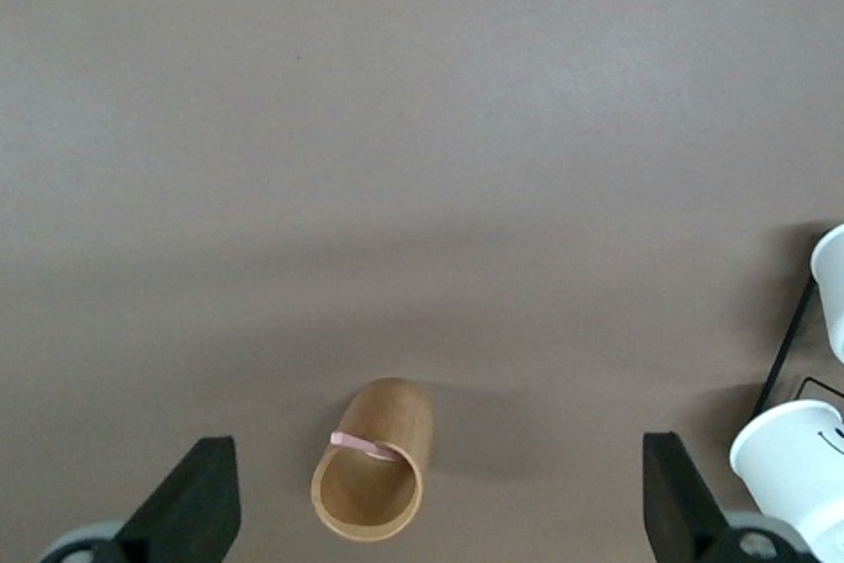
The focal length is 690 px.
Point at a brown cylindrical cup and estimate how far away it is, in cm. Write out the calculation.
Location: (367, 496)
Opposite edges: (344, 535), (418, 386)
Size in pixels = sqrt((418 - 344)^2 + (535 - 386)^2) = 166 px
Real size ≈ 13.8 cm
Distance = focal length * real size / size in pixels = 690 * 13.8 / 166 = 57.4 cm
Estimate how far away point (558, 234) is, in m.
0.610
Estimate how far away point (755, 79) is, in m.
0.596
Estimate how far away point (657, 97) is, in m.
0.599
